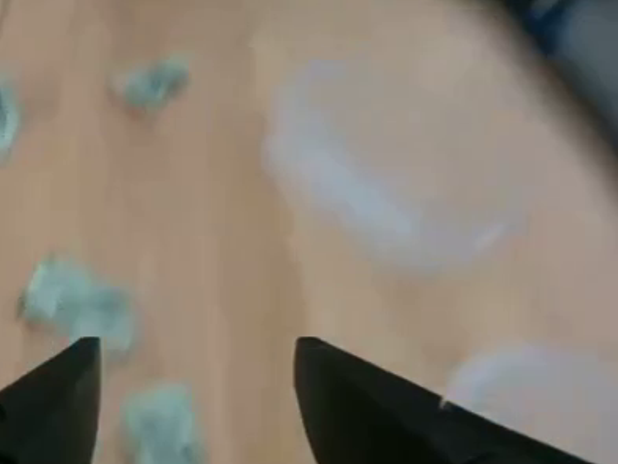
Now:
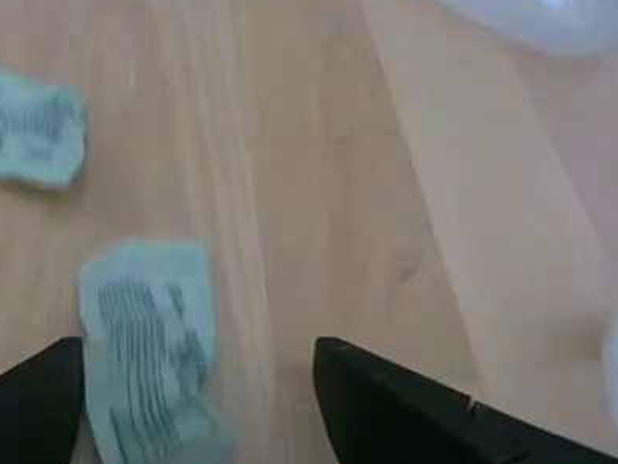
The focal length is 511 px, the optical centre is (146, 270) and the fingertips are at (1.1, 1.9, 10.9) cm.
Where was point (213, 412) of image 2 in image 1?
out of view
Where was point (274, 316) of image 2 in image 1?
[234, 431]
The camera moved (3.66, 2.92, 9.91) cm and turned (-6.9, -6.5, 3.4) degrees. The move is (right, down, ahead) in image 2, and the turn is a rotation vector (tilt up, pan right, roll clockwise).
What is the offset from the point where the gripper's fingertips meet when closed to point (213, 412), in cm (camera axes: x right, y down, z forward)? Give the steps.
Same point in image 1: out of view, so can't triangulate
Depth by eye ≈ 11.0 cm
Right of the camera = (x - centre x) · depth / focal length = (213 - 146) · 11.0 / 511 = 1.4 cm
Down from the camera = (y - centre y) · depth / focal length = (412 - 270) · 11.0 / 511 = 3.1 cm
From the fingertips = (right, down, depth) - fingertips = (1.4, 3.1, 11.0) - (1.1, 1.9, 10.9) = (0.3, 1.2, 0.1) cm
Between the fingers? maybe
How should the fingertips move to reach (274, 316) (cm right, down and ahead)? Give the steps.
Same point in image 1: (234, 431)
Lens distortion: small
Corrected for the turn = (234, 431) rotated by (6.9, 6.5, -3.4) degrees = (299, 362)
Parallax in y = 362 - 316 = 46 px
Pixels from centre = 362 - 270 = 92 px
Depth = (focal length · move down - pixels from centre · move ahead) / parallax = (511 · 2.92 - 92 · 9.91) / 46 = (1492.12 - 911.72) / 46 = 580.4 / 46 = 12.6 cm
Right of the camera = (x - centre x) · depth / focal length = (274 - 146) · 12.6 / 511 = 3.2 cm
Down from the camera = (y - centre y) · depth / focal length = (316 - 270) · 12.6 / 511 = 1.1 cm
From the fingertips = (right, down, depth) - fingertips = (3.2, 1.1, 12.6) - (1.1, 1.9, 10.9) = (2.1, -0.8, 1.7) cm
Between the fingers? no
